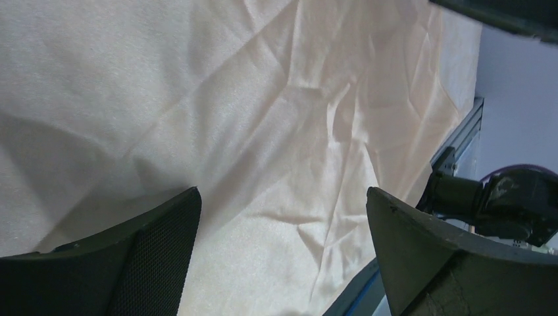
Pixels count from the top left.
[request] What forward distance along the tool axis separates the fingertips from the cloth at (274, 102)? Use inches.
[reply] 2.5 inches
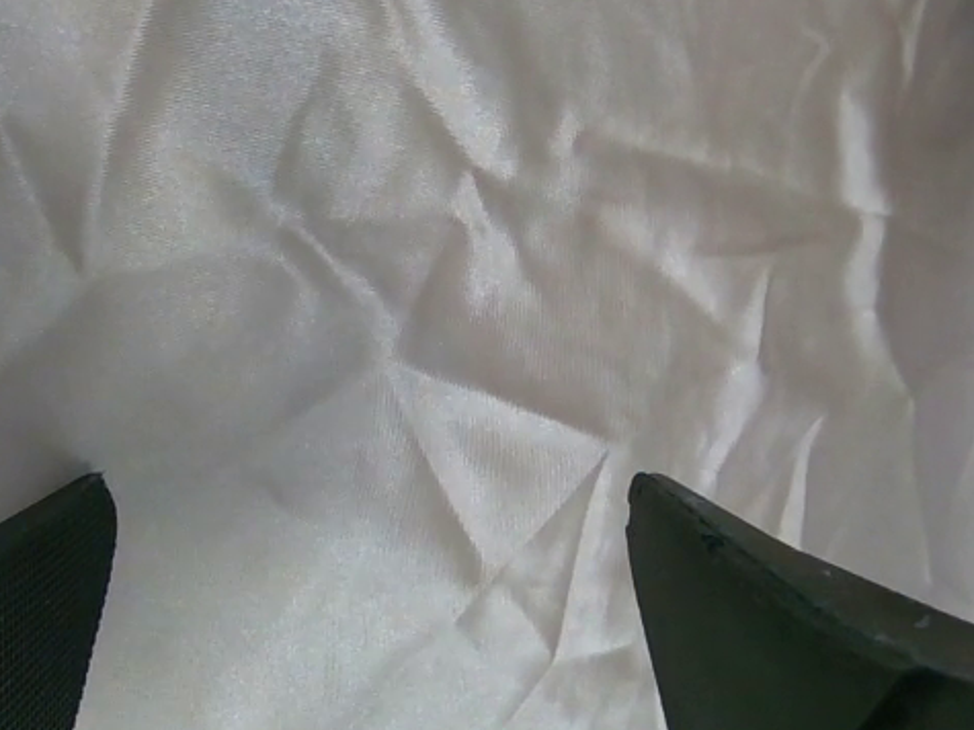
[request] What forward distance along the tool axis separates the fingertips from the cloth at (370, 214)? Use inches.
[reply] 2.2 inches
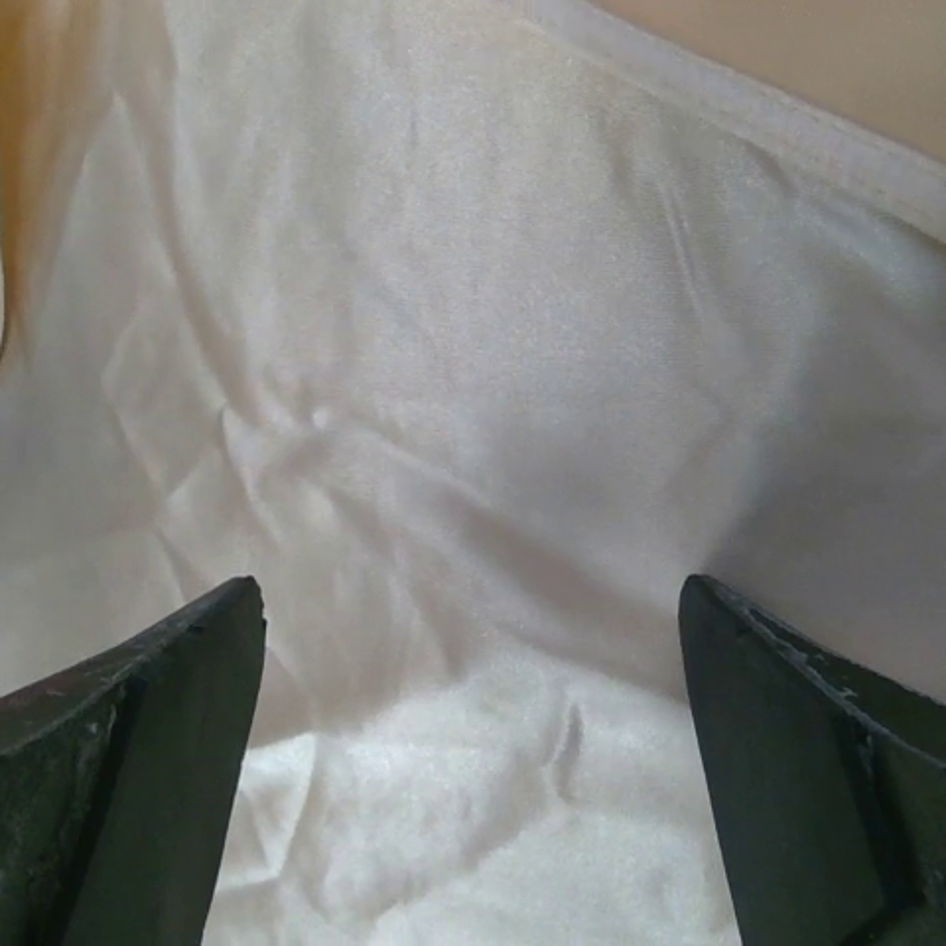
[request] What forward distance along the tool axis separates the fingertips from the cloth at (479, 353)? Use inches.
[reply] 1.8 inches
